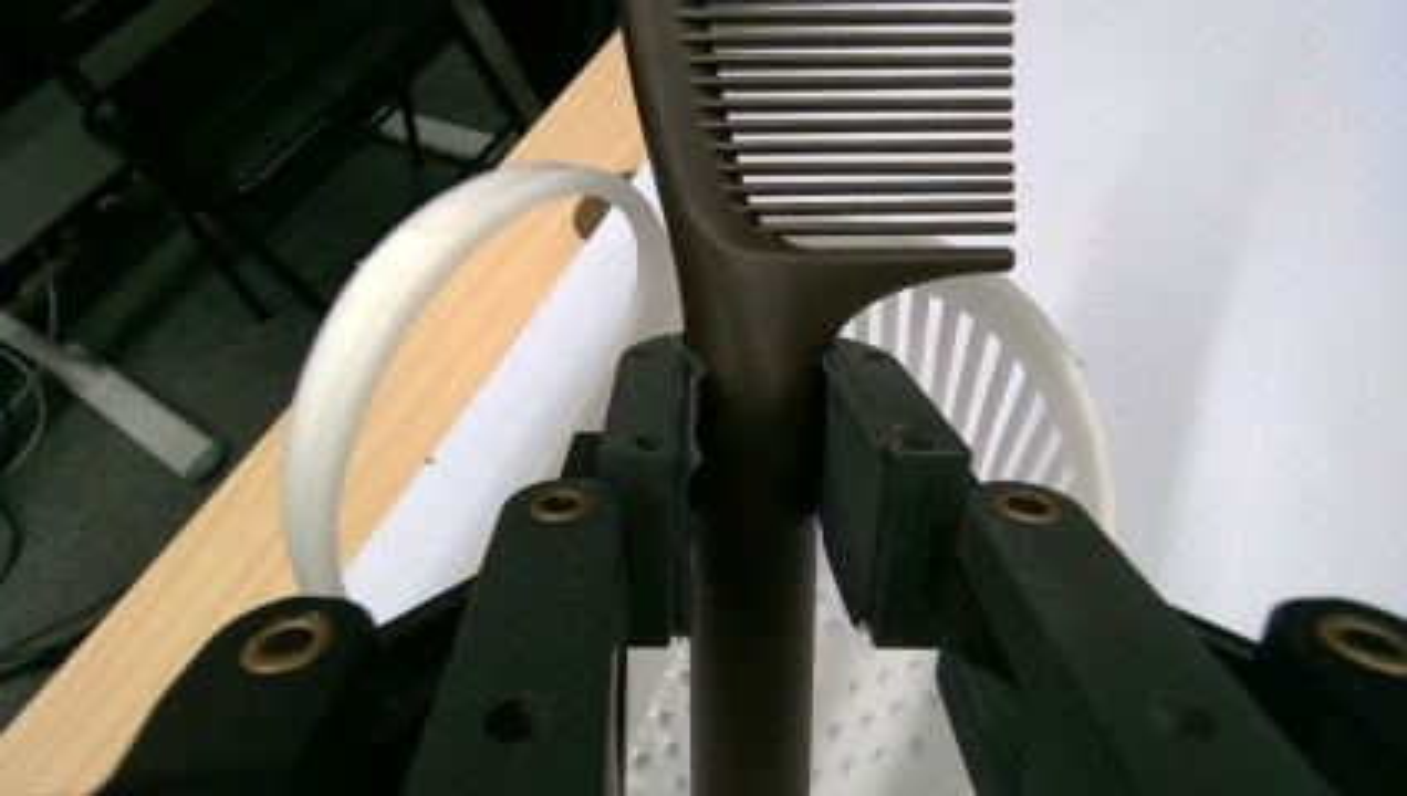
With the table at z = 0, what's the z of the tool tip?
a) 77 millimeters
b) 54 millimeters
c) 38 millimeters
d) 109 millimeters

d

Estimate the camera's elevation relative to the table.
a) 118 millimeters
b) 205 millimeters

b

